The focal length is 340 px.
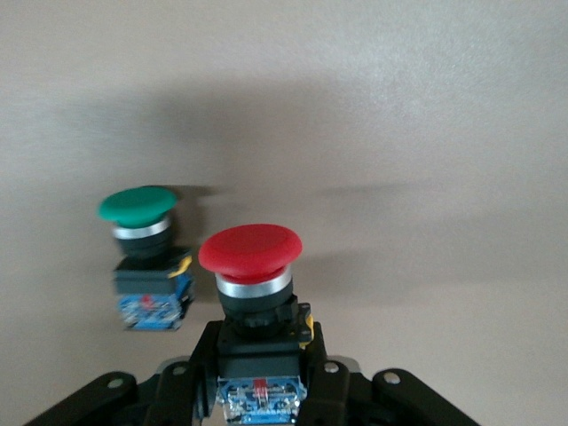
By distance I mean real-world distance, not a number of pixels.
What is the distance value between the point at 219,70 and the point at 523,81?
15.5cm

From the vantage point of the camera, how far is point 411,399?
0.10m

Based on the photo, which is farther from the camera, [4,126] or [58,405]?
[4,126]

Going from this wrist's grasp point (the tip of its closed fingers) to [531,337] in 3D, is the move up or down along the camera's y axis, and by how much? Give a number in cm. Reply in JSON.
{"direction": "down", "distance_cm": 2.1}

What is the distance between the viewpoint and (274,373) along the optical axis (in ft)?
0.44

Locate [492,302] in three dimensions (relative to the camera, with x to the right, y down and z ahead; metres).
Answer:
(0.131, 0.056, 0.216)

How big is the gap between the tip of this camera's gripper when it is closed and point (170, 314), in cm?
6.9

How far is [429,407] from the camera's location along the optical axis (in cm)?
9.4

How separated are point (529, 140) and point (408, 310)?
0.12 m

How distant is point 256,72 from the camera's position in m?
0.18

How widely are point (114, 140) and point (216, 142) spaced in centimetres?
6.0

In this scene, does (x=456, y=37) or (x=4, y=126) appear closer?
(x=456, y=37)

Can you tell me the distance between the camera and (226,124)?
189mm

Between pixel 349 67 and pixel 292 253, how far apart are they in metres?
0.10

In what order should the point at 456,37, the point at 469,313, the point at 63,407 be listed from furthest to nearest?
1. the point at 469,313
2. the point at 456,37
3. the point at 63,407

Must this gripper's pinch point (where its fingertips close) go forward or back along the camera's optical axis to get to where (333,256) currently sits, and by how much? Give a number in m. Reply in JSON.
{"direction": "forward", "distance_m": 0.049}

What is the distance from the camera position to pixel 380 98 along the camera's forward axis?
179mm

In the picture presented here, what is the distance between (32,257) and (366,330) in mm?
229

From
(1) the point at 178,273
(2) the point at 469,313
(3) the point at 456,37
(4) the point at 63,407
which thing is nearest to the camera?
(4) the point at 63,407

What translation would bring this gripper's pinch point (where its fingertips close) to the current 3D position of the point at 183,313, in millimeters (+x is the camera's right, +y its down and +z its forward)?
(-52, 1, 45)

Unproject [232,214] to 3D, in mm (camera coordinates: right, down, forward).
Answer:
(-32, 0, 208)

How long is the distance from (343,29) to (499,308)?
19.2 centimetres

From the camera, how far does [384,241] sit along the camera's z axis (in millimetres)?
207

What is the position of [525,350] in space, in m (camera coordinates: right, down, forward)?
(0.160, 0.090, 0.227)

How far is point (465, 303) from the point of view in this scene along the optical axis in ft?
0.71

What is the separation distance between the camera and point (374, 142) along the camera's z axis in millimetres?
187

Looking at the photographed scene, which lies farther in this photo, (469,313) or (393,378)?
(469,313)
